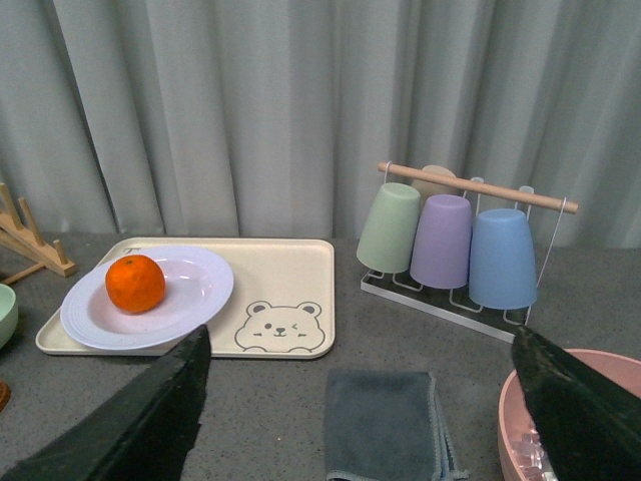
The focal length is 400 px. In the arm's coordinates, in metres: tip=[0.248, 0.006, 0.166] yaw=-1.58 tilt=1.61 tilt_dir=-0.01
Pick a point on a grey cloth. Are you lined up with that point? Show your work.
Grey cloth: at (385, 425)
Going straight down, the gripper lands: below the picture
Error right in the picture ≈ 0.050 m
Error up in the picture ≈ 0.190 m
Picture right, in the arm's axes = (cos(yaw), sin(yaw)) = (cos(-1.58), sin(-1.58)) = (-0.009, -1.000)
Picture up, in the arm's axes = (-sin(yaw), cos(yaw)) = (1.000, -0.009)
Move = error right * picture right + error up * picture up = 0.050 * (-0.009, -1.000) + 0.190 * (1.000, -0.009) = (0.190, -0.052) m
Target = tip + move = (0.248, 0.006) + (0.190, -0.052) = (0.438, -0.046) m
Length of the move = sqrt(0.190^2 + (-0.052)^2) = 0.197 m
Lined up (within 0.02 m)? 0.197 >= 0.02, so no
